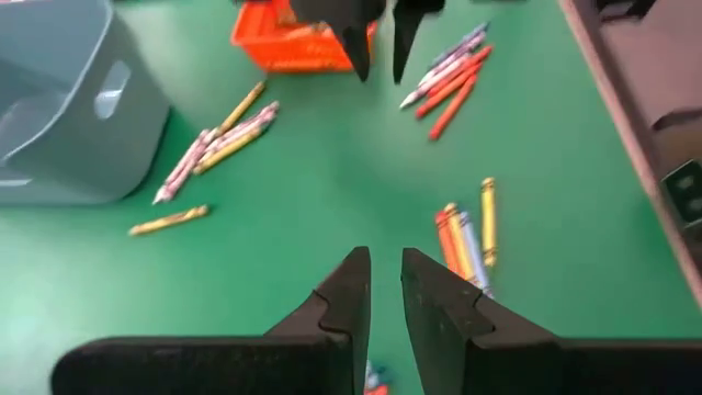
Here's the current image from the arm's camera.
With the gripper held still, toward which side of the image should the yellowish crayon at (x=452, y=210) be moved to come in line with it?
A: left B: right
A

Should the gripper move to the right or to the left in order to line up with the yellow crayon at (x=488, y=182)?
A: left B: right
B

Will the fingertips stop short of the yellowish crayon at (x=452, y=210) if the gripper is pushed forward 400 millimetres?
A: Yes B: No
B

Does 100 millimetres of forward motion overshoot the yellow crayon at (x=488, y=182), in terms of where the gripper's fingertips end up?
A: No B: Yes
A

